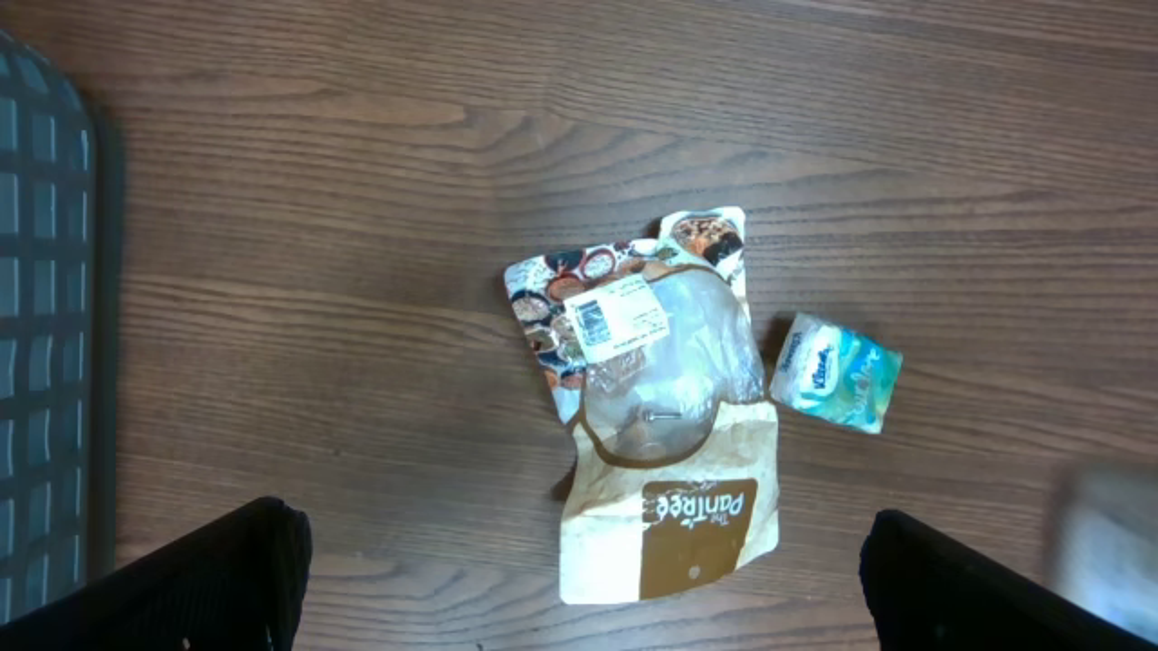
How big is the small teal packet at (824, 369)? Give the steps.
Actual span ≈ 7.1 cm
Edge pixels: (780, 355), (891, 392)
Apparent span = sqrt((891 - 780)^2 + (392 - 355)^2) = 117 px
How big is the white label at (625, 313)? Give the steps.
Actual span ≈ 4.7 cm
Edge pixels: (578, 332), (657, 302)
Apparent span = sqrt((657 - 578)^2 + (332 - 302)^2) = 85 px
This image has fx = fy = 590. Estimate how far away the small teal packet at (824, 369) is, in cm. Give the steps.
Depth = focal length * actual span / apparent span = 590 * 7.1 / 117 = 35.8 cm
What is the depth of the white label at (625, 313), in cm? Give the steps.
Depth = focal length * actual span / apparent span = 590 * 4.7 / 85 = 32.6 cm
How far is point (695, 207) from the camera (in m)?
0.365
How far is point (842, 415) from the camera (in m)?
0.338
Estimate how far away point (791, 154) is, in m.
0.366
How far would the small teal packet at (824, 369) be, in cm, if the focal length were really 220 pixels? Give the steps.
Depth = focal length * actual span / apparent span = 220 * 7.1 / 117 = 13.4 cm
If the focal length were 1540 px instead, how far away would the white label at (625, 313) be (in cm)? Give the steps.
Depth = focal length * actual span / apparent span = 1540 * 4.7 / 85 = 85.2 cm
